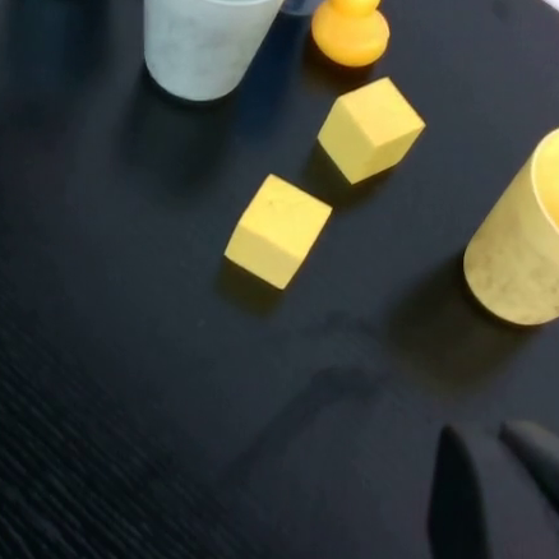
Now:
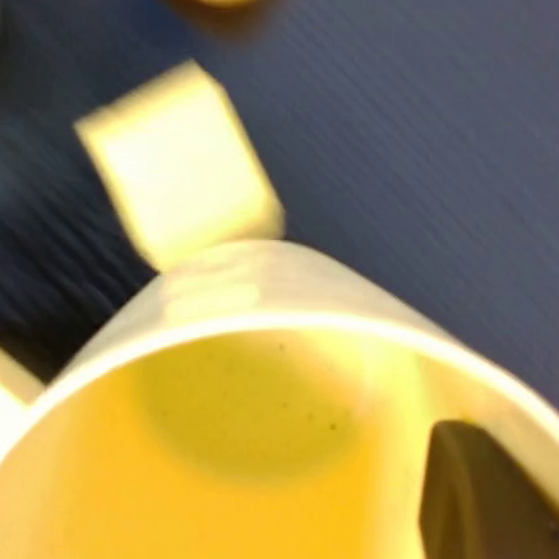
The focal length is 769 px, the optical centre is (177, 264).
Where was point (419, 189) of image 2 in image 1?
[453, 123]
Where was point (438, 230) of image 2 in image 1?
[466, 141]
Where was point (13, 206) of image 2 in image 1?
[247, 129]
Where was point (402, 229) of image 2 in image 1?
[450, 141]
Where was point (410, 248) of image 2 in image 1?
[455, 149]
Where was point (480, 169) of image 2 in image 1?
[478, 115]
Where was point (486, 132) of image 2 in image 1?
[476, 99]
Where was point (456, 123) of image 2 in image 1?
[461, 95]
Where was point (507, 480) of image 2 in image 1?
on the gripper
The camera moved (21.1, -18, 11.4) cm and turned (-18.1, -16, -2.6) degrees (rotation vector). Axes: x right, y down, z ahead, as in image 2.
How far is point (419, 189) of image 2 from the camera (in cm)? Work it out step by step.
In image 1: (453, 123)
Lens distortion: small
Corrected for the turn = (453, 123) rotated by (18.1, 16, 2.6) degrees = (807, -184)
Disparity in x = 807 − 419 = 388 px
Pixels from centre = 807 − 177 = 630 px
Depth = (focal length × move right − pixels from centre × move ahead) ÷ disparity = (769 × 21.1 − 630 × 11.4) ÷ 388 = (16225.9 − 7182) ÷ 388 = 9043.9 ÷ 388 = 23.3 cm
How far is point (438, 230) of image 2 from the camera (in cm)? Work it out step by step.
In image 1: (466, 141)
Lens distortion: small
Corrected for the turn = (466, 141) rotated by (18.1, 16, 2.6) degrees = (821, -158)
Disparity in y = -158 − 230 = -388 px
Pixels from centre = -158 − 264 = -422 px
Depth = (focal length × move down − pixels from centre × move ahead) ÷ disparity = (769 × (-18) − (-422) × 11.4) ÷ (-388) = (-13842 − (-4810.8)) ÷ (-388) = -9031.2 ÷ (-388) = 23.3 cm
